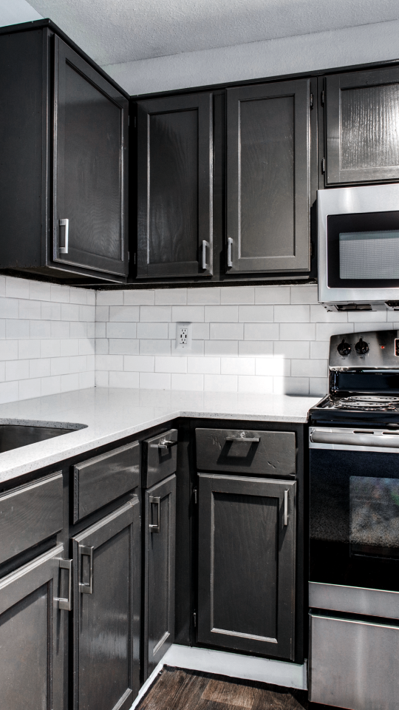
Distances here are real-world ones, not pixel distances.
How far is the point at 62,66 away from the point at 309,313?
1.36 m

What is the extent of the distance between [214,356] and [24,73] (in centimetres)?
137

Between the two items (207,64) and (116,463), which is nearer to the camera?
(116,463)

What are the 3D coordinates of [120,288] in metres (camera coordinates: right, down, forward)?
(-0.39, -0.33, 2.47)

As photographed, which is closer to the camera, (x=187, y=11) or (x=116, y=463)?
(x=116, y=463)

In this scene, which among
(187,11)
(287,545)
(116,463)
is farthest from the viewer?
(187,11)

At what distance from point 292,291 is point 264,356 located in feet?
1.05

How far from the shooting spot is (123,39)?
2.29 metres

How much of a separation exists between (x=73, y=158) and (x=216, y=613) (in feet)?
5.44

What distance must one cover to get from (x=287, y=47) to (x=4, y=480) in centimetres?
224

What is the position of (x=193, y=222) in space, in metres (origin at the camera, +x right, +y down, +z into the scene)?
(-0.03, -0.55, 2.09)

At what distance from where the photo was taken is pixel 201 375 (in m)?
2.44

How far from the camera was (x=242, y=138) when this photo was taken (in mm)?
2039

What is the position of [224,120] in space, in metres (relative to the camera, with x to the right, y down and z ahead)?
(0.10, -0.96, 2.06)

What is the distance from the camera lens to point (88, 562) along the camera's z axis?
4.10 ft

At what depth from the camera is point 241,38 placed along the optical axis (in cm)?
230

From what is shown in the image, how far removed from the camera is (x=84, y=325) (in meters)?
2.51

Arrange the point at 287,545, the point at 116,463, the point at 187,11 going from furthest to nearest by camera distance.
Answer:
the point at 187,11
the point at 287,545
the point at 116,463

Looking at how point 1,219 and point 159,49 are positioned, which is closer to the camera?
point 1,219

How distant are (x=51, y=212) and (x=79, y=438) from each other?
29.2 inches

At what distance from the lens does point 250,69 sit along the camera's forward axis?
235 cm

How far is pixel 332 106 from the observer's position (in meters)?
1.95

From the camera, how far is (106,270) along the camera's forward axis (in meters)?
1.95
